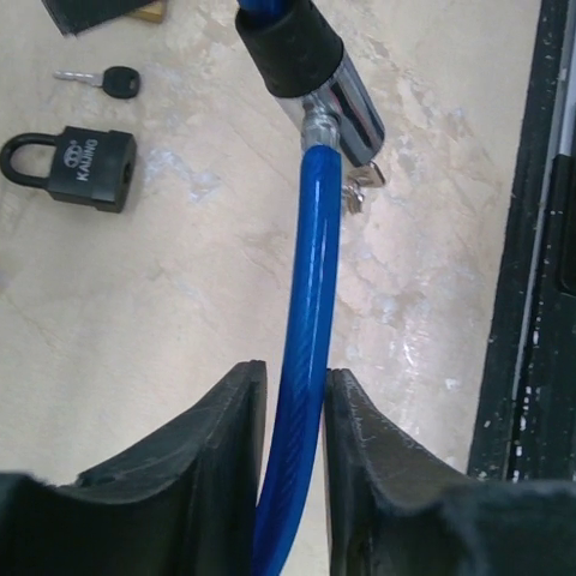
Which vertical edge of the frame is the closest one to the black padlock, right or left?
left
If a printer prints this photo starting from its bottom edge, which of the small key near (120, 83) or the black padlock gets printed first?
the black padlock
